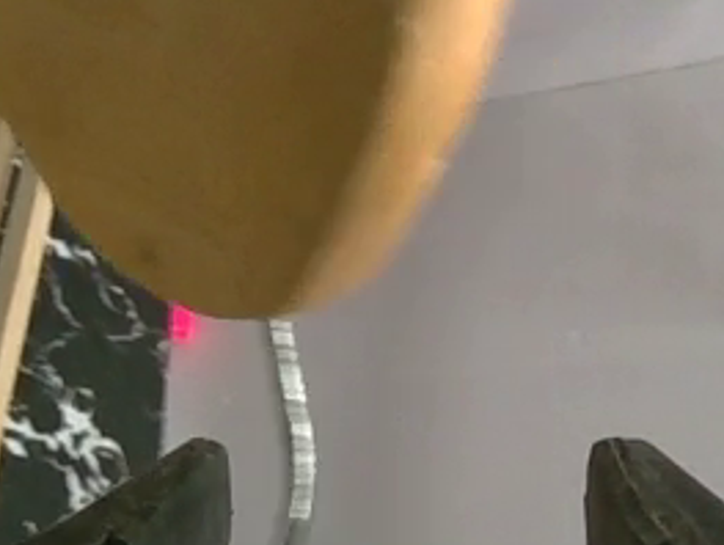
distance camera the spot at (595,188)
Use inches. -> Around 27.1 inches.
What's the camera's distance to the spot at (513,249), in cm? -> 68.6 centimeters.
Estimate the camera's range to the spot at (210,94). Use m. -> About 0.116 meters.
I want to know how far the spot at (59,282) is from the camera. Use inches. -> Around 23.1 inches.
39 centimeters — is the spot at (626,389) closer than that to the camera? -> No
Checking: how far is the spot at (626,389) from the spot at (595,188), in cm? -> Just about 13.7 centimeters.
